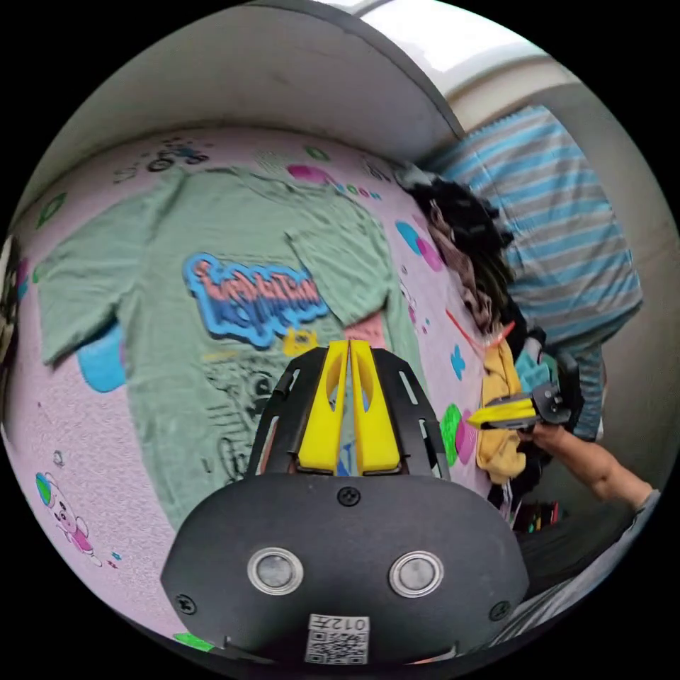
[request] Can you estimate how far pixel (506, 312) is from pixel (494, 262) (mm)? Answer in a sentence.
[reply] Measured point to point, pixel (494, 262) and pixel (506, 312) are 341 mm apart.
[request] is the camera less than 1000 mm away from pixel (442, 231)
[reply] yes
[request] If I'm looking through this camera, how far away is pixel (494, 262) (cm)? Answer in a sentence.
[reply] Measured from the camera, pixel (494, 262) is 66.8 cm away.
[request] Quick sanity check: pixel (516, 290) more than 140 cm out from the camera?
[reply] no
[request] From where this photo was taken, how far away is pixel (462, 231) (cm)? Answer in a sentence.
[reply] The camera is separated from pixel (462, 231) by 64.3 cm.
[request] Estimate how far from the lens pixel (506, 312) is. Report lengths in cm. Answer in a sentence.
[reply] The camera sees pixel (506, 312) at a depth of 85.0 cm.
